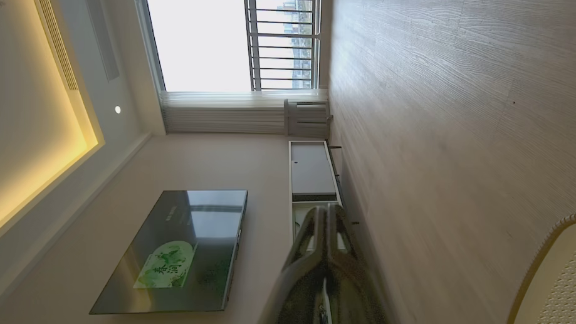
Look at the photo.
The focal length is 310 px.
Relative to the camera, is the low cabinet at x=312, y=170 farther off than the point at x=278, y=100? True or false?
false

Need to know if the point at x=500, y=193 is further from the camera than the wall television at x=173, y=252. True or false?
false

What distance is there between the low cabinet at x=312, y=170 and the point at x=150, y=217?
1.30 meters

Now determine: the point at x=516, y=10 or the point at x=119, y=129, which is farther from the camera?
the point at x=119, y=129

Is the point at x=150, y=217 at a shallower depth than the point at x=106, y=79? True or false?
true

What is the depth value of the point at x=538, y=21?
0.54 meters

